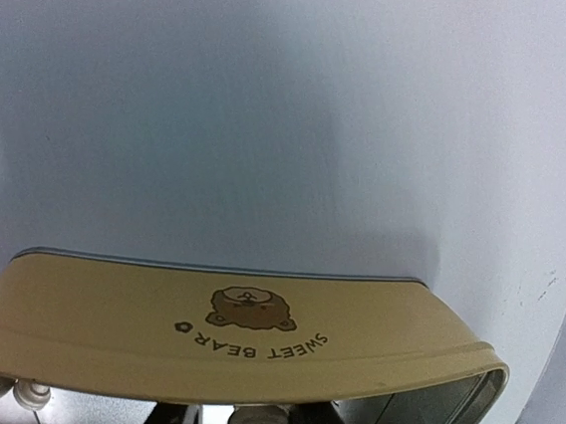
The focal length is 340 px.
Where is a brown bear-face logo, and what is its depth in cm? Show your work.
Location: (248, 308)
Edges: (212, 304), (289, 312)
Span in the image = sqrt((289 - 212)^2 + (312 - 304)^2) = 77 px
Actual span: about 2.2 cm
Depth = focal length * actual span / span in the image = 340 * 2.2 / 77 = 9.7 cm
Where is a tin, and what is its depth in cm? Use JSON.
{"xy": [84, 350], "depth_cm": 6.6}
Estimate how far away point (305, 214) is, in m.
0.115
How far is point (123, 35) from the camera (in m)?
0.089
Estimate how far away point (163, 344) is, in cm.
7.4
